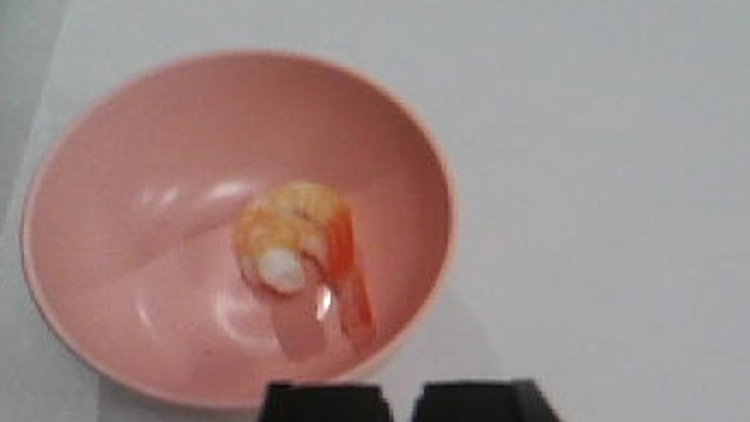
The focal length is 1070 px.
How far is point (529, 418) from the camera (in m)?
0.106
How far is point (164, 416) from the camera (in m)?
0.358
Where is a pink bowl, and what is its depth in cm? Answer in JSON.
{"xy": [140, 194], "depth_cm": 37.1}
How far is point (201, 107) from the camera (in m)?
0.373
